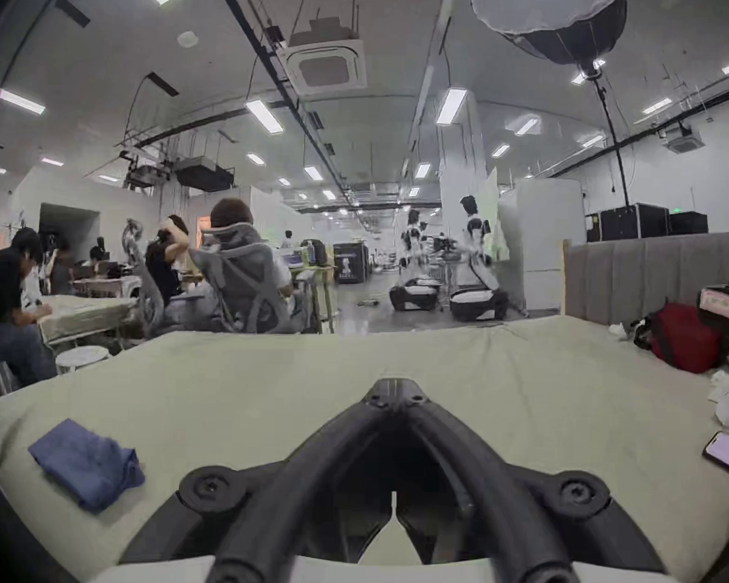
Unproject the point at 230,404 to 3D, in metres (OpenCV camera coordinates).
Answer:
(-0.308, 0.260, 0.530)

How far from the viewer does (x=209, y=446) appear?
373 mm

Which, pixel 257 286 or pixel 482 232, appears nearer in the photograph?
pixel 257 286

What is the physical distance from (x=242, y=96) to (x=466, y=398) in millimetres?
6822

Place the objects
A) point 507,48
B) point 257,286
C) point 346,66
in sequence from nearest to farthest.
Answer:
point 257,286, point 346,66, point 507,48

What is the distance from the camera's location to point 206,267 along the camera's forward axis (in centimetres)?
124.5

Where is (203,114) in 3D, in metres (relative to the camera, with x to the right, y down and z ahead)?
(-4.208, -4.255, 4.893)

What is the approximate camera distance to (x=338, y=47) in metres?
2.180

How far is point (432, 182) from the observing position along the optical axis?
7.353m

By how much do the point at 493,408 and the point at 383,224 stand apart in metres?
7.527

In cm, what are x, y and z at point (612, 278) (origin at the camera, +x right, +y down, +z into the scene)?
(95.3, -2.9, 71.8)

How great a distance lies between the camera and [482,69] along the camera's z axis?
3991 mm

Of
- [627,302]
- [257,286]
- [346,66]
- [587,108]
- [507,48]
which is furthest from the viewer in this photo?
[587,108]

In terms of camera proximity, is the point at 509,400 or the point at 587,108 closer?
the point at 509,400

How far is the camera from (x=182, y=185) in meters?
5.993

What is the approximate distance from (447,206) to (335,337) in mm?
5664

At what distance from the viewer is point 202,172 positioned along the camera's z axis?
18.326 feet

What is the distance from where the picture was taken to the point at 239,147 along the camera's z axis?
656.9 cm

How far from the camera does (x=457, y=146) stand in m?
5.583

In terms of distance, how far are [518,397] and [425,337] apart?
0.539 meters

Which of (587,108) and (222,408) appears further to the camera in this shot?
(587,108)

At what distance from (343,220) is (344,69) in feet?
17.398

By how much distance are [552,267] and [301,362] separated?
3283mm
